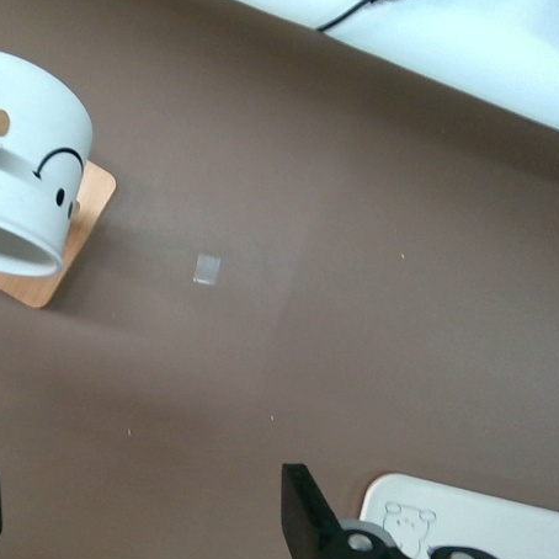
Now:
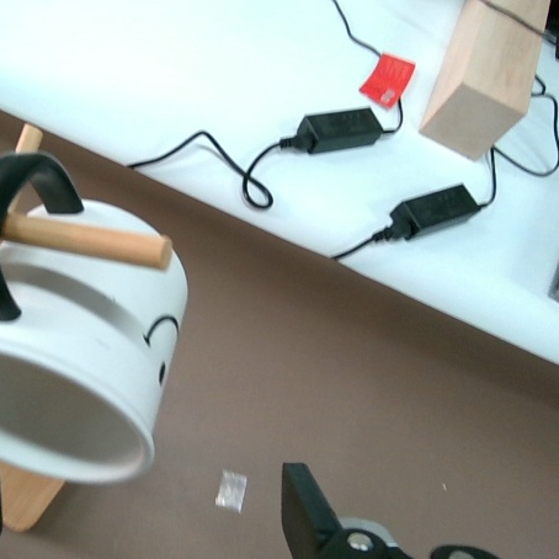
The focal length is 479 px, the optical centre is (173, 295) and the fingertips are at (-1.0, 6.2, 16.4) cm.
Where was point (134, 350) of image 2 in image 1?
[25, 185]
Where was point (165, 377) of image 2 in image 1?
[66, 199]
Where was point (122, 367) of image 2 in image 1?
[15, 202]
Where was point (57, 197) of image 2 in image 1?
out of view
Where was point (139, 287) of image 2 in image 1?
[24, 131]
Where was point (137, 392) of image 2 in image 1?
[32, 219]
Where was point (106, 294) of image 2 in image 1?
out of view
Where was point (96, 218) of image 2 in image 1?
out of view
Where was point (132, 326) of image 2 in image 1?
[20, 166]
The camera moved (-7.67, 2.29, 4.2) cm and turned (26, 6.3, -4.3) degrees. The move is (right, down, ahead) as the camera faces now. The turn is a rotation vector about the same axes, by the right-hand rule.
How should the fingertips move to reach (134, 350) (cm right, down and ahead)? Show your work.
Match in image 1: (25, 185)
Lens distortion: small
Corrected for the turn = (25, 185) rotated by (-26, -6.3, 4.3) degrees = (-34, 393)
Disparity in x = -34 - 134 = -168 px
Pixels from centre = -34 - 173 = -207 px
Depth = (focal length * move right - pixels from centre * move ahead) / disparity = (479 * (-7.67) - (-207) * 4.2) / (-168) = (-3673.93 - (-869.4)) / (-168) = -2804.53 / (-168) = 16.7 cm
Right of the camera = (x - centre x) * depth / focal length = (134 - 173) * 16.7 / 479 = -1.4 cm
Down from the camera = (y - centre y) * depth / focal length = (350 - 295) * 16.7 / 479 = 1.9 cm
From the fingertips = (right, down, depth) - fingertips = (-1.4, 1.9, 16.7) - (-1.0, 6.2, 16.4) = (-0.4, -4.3, 0.3) cm
If I closed now, would that point be between the fingertips? no
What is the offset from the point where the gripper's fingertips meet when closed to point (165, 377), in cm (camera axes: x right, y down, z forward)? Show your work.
Match in image 1: (66, 199)
Lens distortion: small
Corrected for the turn = (66, 199) rotated by (-26, -6.3, 4.3) degrees = (6, 410)
Disparity in x = 6 - 165 = -159 px
Pixels from centre = 6 - 173 = -167 px
Depth = (focal length * move right - pixels from centre * move ahead) / disparity = (479 * (-7.67) - (-167) * 4.2) / (-159) = (-3673.93 - (-701.4)) / (-159) = -2972.53 / (-159) = 18.7 cm
Right of the camera = (x - centre x) * depth / focal length = (165 - 173) * 18.7 / 479 = -0.3 cm
Down from the camera = (y - centre y) * depth / focal length = (377 - 295) * 18.7 / 479 = 3.2 cm
From the fingertips = (right, down, depth) - fingertips = (-0.3, 3.2, 18.7) - (-1.0, 6.2, 16.4) = (0.7, -3.0, 2.3) cm
If I closed now, would that point be between the fingertips? no
